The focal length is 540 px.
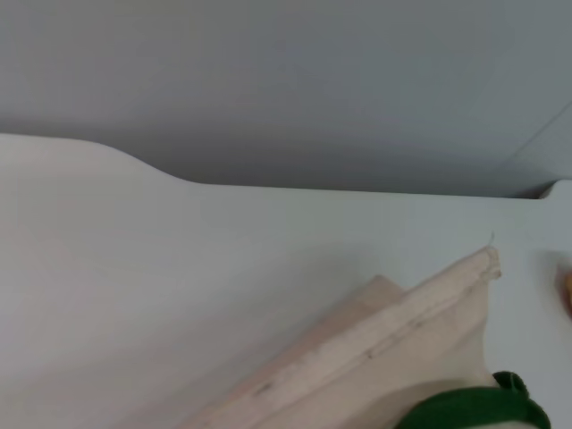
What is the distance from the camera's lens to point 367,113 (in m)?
0.352

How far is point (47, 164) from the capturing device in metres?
0.297

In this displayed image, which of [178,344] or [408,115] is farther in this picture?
[408,115]

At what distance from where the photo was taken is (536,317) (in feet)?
1.218

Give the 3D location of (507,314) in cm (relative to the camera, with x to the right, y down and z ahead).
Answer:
(14.9, 6.4, 36.1)

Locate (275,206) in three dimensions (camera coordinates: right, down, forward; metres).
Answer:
(-0.003, -0.007, 0.338)

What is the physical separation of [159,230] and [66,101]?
0.285 feet

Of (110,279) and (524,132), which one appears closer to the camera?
(110,279)

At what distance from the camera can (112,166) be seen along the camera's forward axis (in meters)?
0.311

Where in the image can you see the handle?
(474,412)

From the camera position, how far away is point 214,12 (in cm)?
26.5

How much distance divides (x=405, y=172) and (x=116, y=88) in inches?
8.97

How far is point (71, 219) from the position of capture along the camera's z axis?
285 mm

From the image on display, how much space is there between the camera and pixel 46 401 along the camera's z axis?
23.4 centimetres

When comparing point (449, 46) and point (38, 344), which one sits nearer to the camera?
point (38, 344)

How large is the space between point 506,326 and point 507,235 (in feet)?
0.271

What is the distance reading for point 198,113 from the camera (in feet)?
1.069

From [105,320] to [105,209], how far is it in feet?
0.209
